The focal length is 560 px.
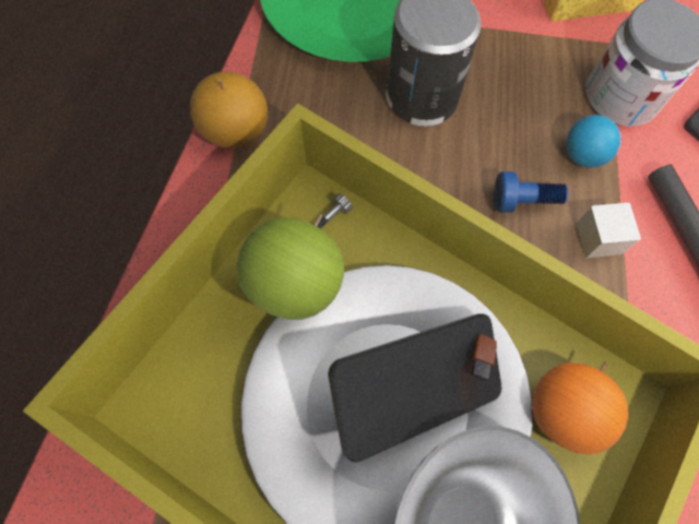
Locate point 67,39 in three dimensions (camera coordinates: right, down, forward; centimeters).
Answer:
(-82.6, -65.3, 171.5)

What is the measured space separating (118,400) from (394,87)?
0.359 meters

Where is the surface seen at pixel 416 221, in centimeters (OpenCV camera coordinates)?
(6.0, -3.6, 49.2)

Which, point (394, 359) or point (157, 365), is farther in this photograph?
point (157, 365)

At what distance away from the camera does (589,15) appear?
607 mm

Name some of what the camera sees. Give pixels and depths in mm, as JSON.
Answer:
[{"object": "can", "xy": [430, 58], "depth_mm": 462}, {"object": "bolt", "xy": [338, 207], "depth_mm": 504}, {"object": "block", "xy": [607, 230], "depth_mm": 476}]

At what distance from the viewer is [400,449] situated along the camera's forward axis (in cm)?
43.5

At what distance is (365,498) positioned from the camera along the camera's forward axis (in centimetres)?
42.0

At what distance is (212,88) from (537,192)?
30.2cm

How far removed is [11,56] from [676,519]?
6.368 feet

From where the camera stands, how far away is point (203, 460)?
440 millimetres

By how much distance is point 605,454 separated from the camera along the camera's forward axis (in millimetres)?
440

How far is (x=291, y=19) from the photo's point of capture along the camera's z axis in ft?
1.928

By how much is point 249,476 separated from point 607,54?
0.493m

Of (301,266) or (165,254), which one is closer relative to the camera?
(301,266)

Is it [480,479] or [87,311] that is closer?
[480,479]

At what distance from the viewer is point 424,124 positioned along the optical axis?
1.799 feet

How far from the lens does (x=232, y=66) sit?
57.9 cm
